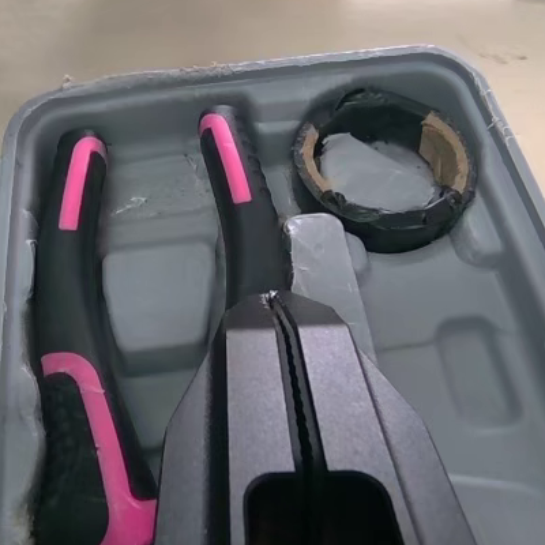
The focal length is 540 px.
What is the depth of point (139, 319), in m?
0.12
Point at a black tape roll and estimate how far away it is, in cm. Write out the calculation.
Location: (376, 116)
Edge pixels: (321, 108), (453, 225)
Apparent size = sqrt((453 - 321)^2 + (225 - 108)^2) = 176 px
Actual size: about 4.3 cm
Depth = focal length * actual size / apparent size = 540 * 4.3 / 176 = 13.2 cm
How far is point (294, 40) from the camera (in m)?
0.17
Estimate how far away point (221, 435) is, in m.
0.06
